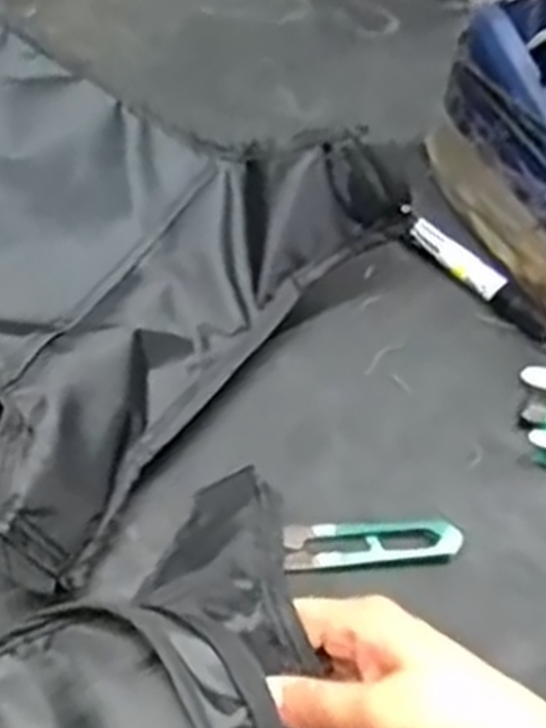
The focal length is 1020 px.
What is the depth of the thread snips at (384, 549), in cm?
49.4
